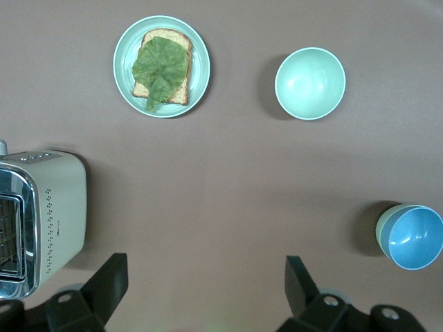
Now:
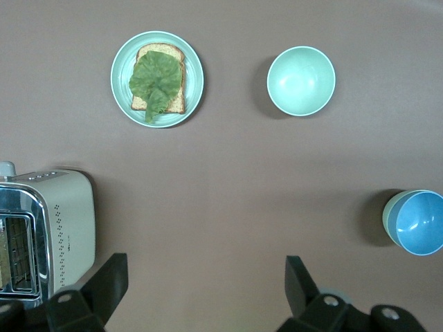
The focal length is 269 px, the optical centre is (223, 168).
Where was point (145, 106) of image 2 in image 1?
[146, 94]
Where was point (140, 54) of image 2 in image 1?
[146, 39]
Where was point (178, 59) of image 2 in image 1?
[186, 48]
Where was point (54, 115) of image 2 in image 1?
[51, 94]
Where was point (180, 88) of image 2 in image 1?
[185, 78]
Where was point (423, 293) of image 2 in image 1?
[407, 304]
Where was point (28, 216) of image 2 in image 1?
[17, 199]
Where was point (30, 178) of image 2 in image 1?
[22, 159]
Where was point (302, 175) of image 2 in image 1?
[300, 179]
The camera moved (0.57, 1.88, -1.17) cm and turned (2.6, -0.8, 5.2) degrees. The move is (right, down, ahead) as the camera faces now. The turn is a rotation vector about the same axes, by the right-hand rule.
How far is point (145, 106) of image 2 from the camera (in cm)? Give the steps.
Match in image 1: (146, 94)
Lens distortion: small
Corrected for the turn = (146, 94) rotated by (-2.6, 0.8, -5.2) degrees = (145, 114)
Shift in y = 114 - 106 = 8 px, too small to triangulate
Depth by eye: about 57.5 cm
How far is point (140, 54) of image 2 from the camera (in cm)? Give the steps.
Match in image 1: (146, 39)
Lens distortion: small
Corrected for the turn = (146, 39) rotated by (-2.6, 0.8, -5.2) degrees = (141, 61)
Shift in y = 61 - 54 = 7 px, too small to triangulate
Depth by eye: about 56.2 cm
